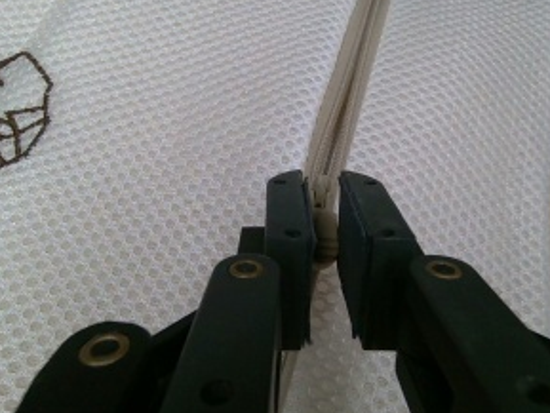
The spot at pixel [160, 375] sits 6.4 centimeters from the camera.
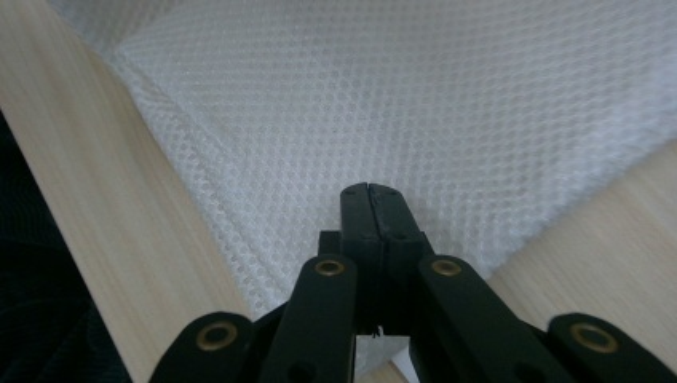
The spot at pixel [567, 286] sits 12.1 centimeters from the camera.
